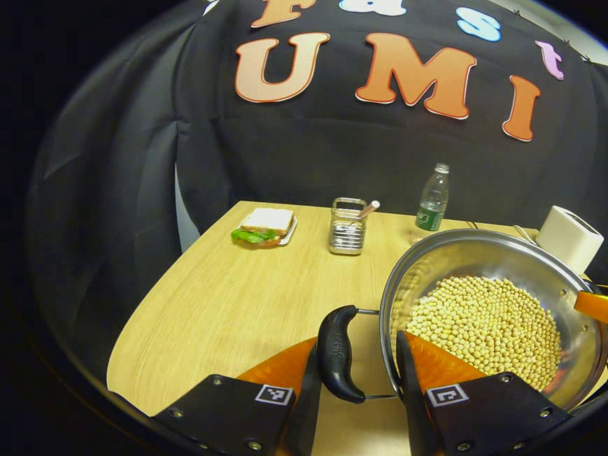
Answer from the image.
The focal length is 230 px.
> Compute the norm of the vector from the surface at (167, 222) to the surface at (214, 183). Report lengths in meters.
About 0.242 m
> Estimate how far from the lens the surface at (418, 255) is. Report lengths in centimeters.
About 17.5 cm
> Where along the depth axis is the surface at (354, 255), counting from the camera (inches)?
About 18.2 in
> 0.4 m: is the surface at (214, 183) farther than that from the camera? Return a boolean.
True
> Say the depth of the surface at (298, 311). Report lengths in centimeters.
About 33.0 cm
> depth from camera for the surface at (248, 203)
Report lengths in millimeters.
About 721 mm
